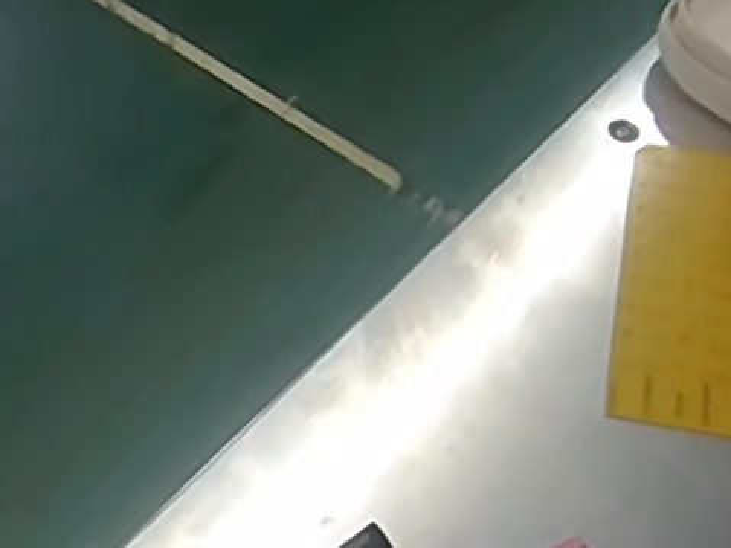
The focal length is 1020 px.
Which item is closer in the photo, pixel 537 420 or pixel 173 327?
pixel 537 420

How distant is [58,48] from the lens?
701 mm

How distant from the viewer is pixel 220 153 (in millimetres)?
652

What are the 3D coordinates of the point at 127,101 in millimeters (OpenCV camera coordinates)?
(-146, -107, 673)

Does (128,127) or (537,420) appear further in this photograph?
(128,127)

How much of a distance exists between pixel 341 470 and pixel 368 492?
0.054 ft

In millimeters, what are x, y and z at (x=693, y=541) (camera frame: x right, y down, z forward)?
(150, 122, 449)

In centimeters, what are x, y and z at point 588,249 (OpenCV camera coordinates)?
(12.1, -1.3, 54.7)

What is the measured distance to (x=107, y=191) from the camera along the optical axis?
650 millimetres

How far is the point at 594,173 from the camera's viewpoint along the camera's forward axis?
22.76 inches

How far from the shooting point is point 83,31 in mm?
705

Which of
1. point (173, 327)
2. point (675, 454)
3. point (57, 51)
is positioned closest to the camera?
point (675, 454)

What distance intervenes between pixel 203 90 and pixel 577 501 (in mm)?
362

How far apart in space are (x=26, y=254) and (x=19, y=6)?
0.19 meters

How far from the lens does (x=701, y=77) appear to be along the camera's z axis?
1.966ft

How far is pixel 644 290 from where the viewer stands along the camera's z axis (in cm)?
53.0

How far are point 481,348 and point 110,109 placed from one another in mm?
302

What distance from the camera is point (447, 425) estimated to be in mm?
491

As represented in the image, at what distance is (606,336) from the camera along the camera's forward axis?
0.52m

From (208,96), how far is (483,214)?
0.667ft

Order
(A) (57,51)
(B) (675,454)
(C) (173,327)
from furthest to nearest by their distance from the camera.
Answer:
1. (A) (57,51)
2. (C) (173,327)
3. (B) (675,454)

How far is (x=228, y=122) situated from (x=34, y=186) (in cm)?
12.0

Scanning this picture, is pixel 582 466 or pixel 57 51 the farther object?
pixel 57 51
